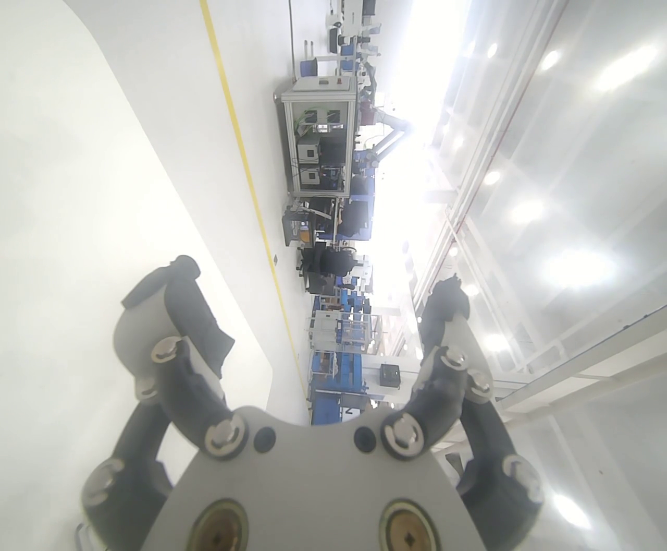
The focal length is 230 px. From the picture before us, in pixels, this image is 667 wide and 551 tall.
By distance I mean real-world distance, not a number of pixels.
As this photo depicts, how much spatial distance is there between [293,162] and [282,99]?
662 mm

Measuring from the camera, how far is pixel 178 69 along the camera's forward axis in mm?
1216

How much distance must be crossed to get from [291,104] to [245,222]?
64.90 inches

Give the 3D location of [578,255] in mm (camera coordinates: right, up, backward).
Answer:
(4789, 341, -4331)

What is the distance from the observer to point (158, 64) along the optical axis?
108.9 centimetres

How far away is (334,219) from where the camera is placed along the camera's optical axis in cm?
354.4

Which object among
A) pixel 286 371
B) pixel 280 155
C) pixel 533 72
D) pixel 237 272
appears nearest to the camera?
pixel 237 272

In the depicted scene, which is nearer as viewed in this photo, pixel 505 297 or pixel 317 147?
pixel 317 147

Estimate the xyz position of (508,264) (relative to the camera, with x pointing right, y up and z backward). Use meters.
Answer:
(4.642, 0.233, -5.746)

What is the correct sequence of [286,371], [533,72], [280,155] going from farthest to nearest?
[533,72] → [286,371] → [280,155]

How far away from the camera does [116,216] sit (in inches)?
10.27

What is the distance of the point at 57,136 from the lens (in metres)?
0.204

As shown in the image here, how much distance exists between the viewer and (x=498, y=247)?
19.814ft

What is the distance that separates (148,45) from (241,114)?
2.988 feet

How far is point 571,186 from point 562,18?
347.2 centimetres

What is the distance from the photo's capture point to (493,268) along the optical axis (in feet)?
19.847

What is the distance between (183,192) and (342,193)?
2426 mm

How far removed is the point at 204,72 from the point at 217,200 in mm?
741

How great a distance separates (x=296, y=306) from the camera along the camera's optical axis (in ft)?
14.444

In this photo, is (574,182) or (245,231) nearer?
(245,231)

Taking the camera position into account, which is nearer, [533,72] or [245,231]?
[245,231]

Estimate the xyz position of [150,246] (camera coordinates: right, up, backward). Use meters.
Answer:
(-0.225, 0.036, -0.307)

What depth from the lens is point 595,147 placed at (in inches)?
162.31
